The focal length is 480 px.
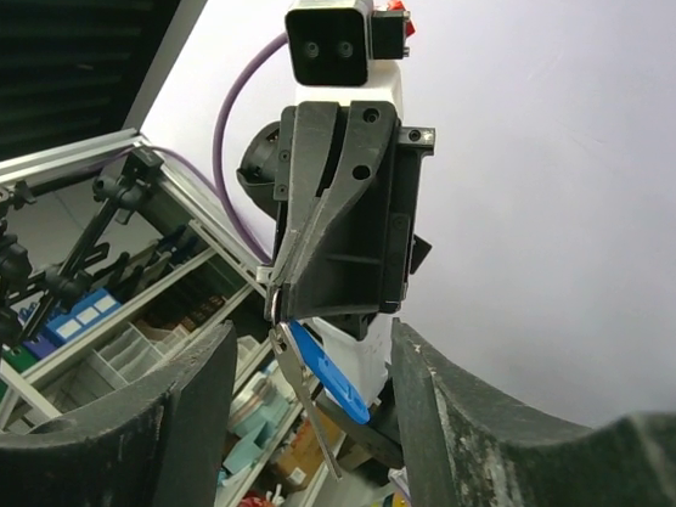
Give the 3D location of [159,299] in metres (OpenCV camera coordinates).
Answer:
(-0.926, 0.241, 2.458)

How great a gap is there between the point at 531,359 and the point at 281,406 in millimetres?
1885

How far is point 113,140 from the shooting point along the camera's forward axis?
2.542ft

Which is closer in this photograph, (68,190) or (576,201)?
(576,201)

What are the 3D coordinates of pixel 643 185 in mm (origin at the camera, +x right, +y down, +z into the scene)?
(370, -82, 579)

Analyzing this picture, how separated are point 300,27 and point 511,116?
434 millimetres

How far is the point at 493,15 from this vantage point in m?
0.567

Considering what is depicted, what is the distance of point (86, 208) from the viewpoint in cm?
299.6

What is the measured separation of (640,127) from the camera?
557mm

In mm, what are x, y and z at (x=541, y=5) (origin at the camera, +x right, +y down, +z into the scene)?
(229, -279, 545)

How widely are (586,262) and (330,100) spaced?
20.51 inches

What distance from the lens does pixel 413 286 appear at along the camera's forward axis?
758mm

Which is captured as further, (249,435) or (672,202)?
(249,435)

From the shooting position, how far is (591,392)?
28.23 inches

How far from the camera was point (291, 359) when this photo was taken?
0.172 metres

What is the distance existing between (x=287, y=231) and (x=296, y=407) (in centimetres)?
244.2

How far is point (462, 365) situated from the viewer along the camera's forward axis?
0.784 metres

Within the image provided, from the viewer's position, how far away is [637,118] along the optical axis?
1.818 ft

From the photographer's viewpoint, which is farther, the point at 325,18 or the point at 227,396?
the point at 325,18

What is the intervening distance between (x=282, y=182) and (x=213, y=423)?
0.532 feet

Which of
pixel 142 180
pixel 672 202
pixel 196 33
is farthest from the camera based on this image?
pixel 142 180

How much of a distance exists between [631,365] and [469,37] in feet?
1.657

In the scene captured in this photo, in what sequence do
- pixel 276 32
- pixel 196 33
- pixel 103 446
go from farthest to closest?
pixel 196 33
pixel 276 32
pixel 103 446
